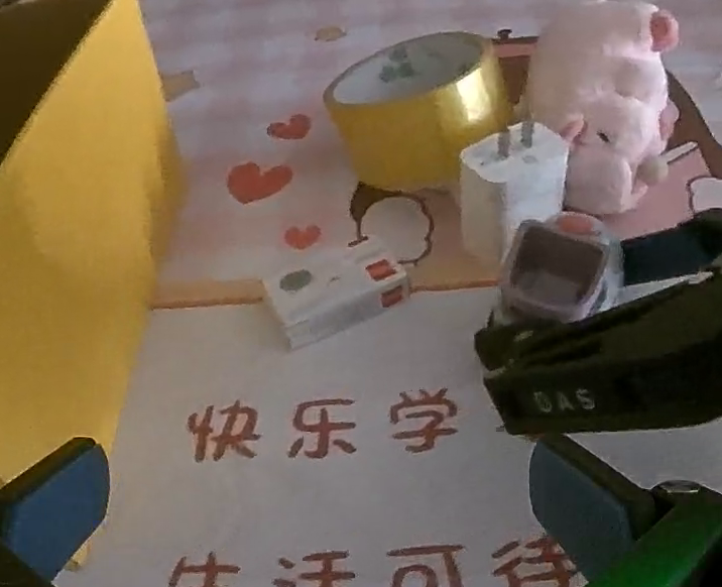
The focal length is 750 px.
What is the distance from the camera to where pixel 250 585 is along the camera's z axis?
234 millimetres

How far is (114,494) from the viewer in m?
0.260

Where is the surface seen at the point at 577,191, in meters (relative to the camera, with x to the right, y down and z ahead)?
(0.095, -0.044, 0.319)

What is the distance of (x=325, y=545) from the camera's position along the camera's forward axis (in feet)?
0.795

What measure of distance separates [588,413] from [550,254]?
83 mm

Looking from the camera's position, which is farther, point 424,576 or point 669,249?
point 669,249

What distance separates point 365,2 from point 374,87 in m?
0.175

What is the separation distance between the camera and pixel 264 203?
1.197 ft

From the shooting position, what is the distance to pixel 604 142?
0.306 metres

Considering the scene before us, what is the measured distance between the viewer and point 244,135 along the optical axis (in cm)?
40.7

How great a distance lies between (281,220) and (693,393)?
0.748 ft

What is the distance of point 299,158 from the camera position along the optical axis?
387 millimetres

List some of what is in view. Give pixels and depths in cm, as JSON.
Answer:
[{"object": "open yellow box", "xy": [17, 215], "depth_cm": 20.9}]

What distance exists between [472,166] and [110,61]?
151mm

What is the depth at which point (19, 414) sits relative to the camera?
206 mm

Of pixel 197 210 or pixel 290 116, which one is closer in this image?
pixel 197 210

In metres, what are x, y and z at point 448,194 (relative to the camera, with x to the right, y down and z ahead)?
(0.042, -0.047, 0.356)
